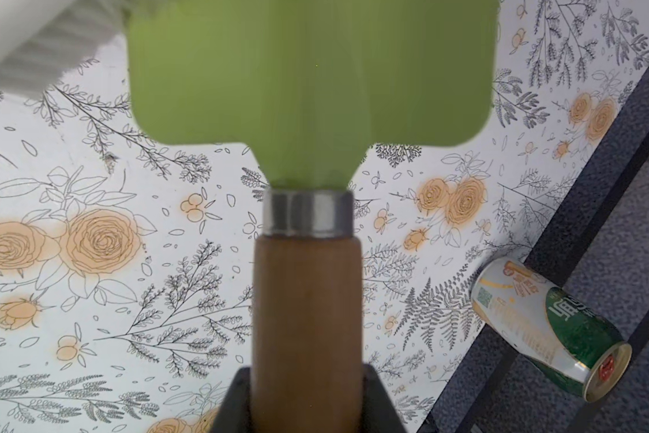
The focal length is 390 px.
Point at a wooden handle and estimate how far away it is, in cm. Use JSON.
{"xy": [306, 370], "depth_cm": 6.4}
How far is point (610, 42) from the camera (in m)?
0.348
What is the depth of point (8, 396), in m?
0.227
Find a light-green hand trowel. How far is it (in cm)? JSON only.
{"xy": [394, 7], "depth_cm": 7.7}
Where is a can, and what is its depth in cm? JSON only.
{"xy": [575, 346], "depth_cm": 30.0}
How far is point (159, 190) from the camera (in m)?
0.222
